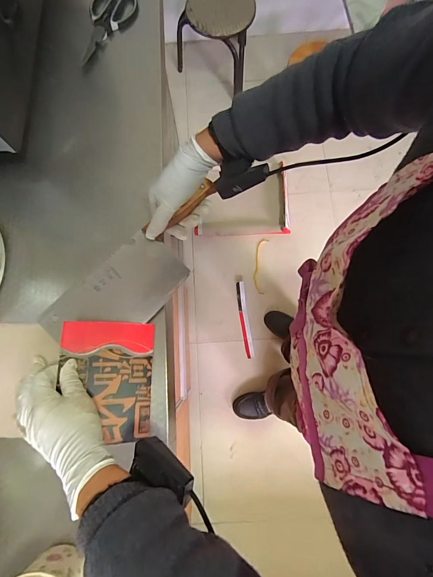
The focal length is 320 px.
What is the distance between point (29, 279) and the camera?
1.565ft

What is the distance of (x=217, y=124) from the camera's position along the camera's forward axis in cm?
37.1

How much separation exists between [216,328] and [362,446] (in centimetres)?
104.7

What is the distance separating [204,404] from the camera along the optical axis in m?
1.199

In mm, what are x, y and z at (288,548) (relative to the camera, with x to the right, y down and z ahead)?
(228, 822, 1091)

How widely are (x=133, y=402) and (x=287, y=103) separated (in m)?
0.404

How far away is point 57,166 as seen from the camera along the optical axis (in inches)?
21.95

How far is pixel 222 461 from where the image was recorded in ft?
3.805

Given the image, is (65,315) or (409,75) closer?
(409,75)

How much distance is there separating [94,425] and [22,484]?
19.4 centimetres

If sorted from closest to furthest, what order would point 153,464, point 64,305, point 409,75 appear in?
point 409,75, point 153,464, point 64,305

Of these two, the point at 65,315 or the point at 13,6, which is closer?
the point at 65,315

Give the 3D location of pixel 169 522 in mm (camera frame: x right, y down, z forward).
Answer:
(-37, 183, 265)

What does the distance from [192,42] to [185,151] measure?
4.574ft

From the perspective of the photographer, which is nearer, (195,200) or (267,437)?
(195,200)

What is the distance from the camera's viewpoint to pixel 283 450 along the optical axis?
1179 mm

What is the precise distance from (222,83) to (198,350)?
114.0 centimetres

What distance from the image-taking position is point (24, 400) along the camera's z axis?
36.8cm

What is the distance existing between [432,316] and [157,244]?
1.138 feet

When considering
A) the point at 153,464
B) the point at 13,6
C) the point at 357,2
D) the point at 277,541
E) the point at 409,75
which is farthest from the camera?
the point at 277,541

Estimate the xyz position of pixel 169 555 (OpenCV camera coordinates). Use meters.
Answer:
(-0.034, 0.187, 0.240)

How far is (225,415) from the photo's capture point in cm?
119.8

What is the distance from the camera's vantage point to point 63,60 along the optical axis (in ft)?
1.827
